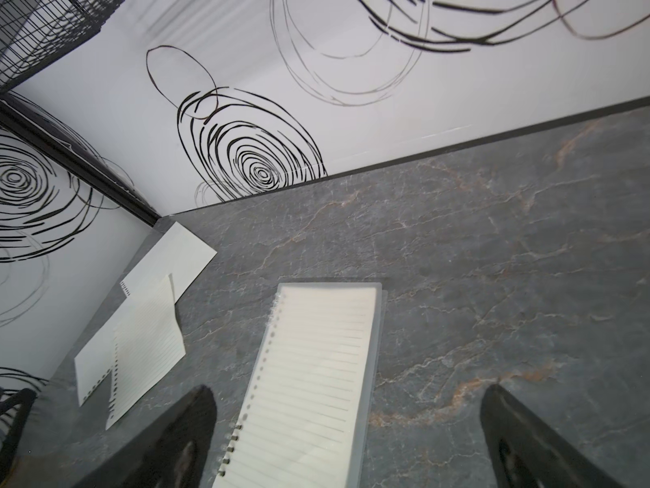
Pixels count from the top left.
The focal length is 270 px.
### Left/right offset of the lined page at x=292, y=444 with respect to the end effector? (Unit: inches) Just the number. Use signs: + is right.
-2.2

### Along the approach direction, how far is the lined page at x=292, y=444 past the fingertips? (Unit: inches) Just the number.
3.7

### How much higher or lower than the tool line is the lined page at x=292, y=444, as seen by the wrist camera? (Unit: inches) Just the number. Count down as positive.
7.7

